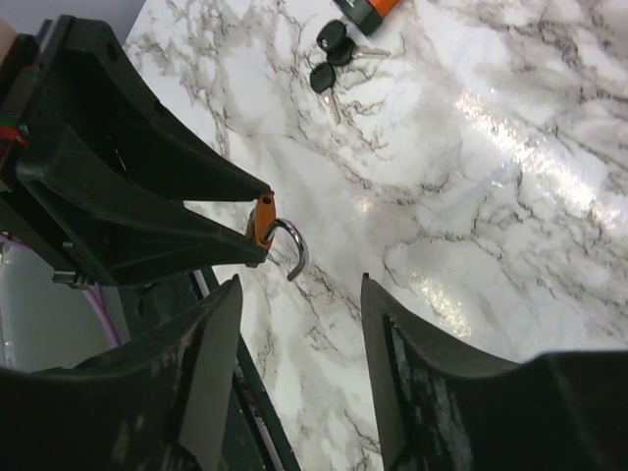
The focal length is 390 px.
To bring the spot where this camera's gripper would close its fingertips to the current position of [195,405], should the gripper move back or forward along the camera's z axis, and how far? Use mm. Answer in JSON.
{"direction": "back", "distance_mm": 55}

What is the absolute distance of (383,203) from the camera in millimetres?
265

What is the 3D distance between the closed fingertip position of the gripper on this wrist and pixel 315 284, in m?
0.146

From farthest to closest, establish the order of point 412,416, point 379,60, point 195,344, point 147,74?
point 147,74, point 379,60, point 195,344, point 412,416

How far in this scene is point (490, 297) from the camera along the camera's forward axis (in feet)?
0.712

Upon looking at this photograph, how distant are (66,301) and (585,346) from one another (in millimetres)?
646

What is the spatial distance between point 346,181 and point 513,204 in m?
0.116

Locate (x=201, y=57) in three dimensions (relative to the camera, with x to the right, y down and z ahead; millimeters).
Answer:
(-127, -199, 422)

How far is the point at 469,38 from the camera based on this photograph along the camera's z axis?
0.239 m

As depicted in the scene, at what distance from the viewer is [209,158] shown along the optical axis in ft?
0.652

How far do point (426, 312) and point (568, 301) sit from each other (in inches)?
3.00

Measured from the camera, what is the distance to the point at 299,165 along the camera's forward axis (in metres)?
0.316

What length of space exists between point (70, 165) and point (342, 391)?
0.716 feet

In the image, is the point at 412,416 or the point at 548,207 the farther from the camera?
the point at 548,207

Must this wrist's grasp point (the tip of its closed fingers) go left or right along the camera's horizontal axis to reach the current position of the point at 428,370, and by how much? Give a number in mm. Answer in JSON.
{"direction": "right", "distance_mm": 25}

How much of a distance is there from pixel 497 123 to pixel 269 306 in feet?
0.704

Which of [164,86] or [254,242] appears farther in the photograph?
[164,86]

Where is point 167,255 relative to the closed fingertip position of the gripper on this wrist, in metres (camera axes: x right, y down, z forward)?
(-0.073, -0.010, 0.056)

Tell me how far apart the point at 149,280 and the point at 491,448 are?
19.2 cm

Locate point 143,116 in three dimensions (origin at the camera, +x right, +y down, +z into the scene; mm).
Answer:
(-77, -54, 170)

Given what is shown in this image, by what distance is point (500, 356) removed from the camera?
0.210 m

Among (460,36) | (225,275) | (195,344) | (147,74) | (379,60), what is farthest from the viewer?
(147,74)

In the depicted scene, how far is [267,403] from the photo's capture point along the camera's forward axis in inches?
12.33

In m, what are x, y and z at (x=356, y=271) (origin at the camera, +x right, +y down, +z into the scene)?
(0.028, 0.024, 0.273)

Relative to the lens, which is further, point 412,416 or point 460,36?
point 460,36

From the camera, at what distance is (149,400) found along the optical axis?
69 millimetres

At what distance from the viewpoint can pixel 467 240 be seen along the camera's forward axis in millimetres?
228
